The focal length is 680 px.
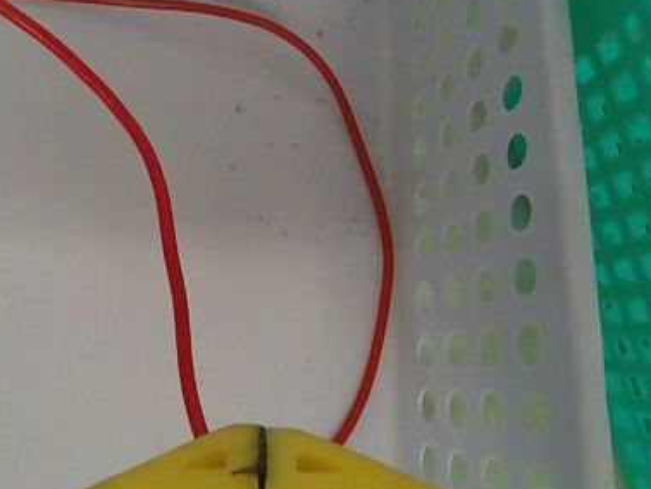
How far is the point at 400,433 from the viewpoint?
20.4 cm

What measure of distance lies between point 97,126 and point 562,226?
0.132m

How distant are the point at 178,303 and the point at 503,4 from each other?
11.9cm

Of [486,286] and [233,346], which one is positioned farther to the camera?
[233,346]

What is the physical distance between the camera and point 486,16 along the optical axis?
17.5 centimetres

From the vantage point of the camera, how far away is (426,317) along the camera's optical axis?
196 millimetres

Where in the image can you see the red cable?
(159, 181)

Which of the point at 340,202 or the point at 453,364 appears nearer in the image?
the point at 453,364

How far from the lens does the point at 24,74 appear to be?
7.60 inches

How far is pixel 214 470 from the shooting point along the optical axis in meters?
0.078

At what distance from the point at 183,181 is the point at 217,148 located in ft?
0.050

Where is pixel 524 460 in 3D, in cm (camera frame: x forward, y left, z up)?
(15.1, -4.2, -4.6)

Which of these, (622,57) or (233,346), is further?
(233,346)

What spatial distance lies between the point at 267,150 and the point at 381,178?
0.038m

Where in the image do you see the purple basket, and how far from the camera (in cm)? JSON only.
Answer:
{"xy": [467, 129], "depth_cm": 18.1}

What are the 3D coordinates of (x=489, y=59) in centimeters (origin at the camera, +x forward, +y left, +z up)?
(17.4, -4.1, 4.7)

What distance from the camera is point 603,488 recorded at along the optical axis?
5.30 inches

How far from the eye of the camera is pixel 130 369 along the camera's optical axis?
0.617 feet

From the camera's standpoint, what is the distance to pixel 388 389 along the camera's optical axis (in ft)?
0.681
